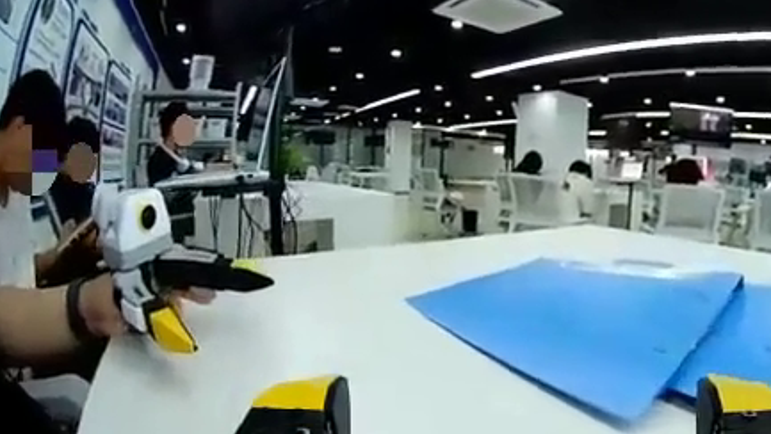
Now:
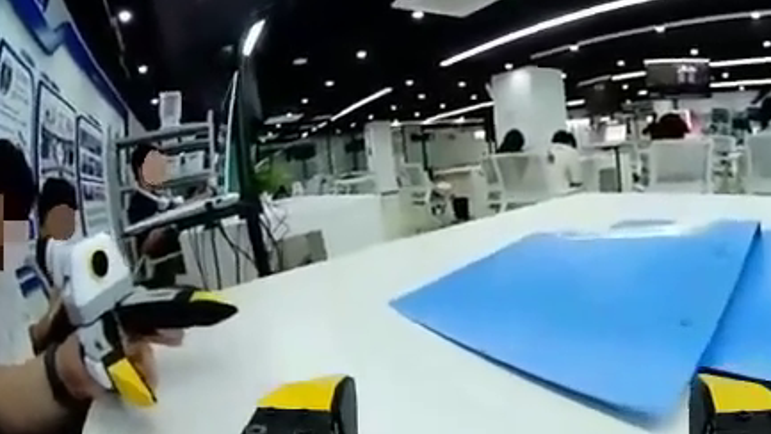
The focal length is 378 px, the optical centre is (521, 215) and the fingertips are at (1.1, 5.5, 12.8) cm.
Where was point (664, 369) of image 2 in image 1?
[639, 386]
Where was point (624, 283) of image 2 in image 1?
[614, 313]
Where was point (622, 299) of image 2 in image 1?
[612, 326]
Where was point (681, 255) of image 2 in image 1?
[669, 295]
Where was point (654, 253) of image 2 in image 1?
[646, 291]
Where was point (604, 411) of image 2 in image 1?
[592, 415]
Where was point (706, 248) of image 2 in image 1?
[690, 292]
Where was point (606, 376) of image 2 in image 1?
[589, 385]
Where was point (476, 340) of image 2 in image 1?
[482, 341]
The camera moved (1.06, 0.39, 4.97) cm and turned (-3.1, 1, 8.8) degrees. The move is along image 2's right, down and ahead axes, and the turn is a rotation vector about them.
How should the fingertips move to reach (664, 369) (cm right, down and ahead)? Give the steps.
Match in image 1: (639, 386)
Lens distortion: too large to triangulate
Estimated depth ≈ 20.1 cm
Right of the camera ≈ 8.5 cm
Down from the camera ≈ 9.2 cm
Offset = (right, down, depth) − fingertips = (8.5, 9.2, 20.1) − (1.1, 5.5, 12.8) = (7.4, 3.7, 7.3) cm
Is that point where the fingertips would close? no
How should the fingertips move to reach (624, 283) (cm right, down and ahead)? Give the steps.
Match in image 1: (614, 313)
Lens distortion: small
Corrected for the turn = (614, 313) rotated by (3.1, -1, -8.8) degrees = (618, 277)
Shift in x = 618 − 624 = -6 px, too small to triangulate
Estimated depth ≈ 31.1 cm
Right of the camera ≈ 8.7 cm
Down from the camera ≈ 5.8 cm
Offset = (right, down, depth) − fingertips = (8.7, 5.8, 31.1) − (1.1, 5.5, 12.8) = (7.6, 0.3, 18.3) cm
Is that point where the fingertips would close? no
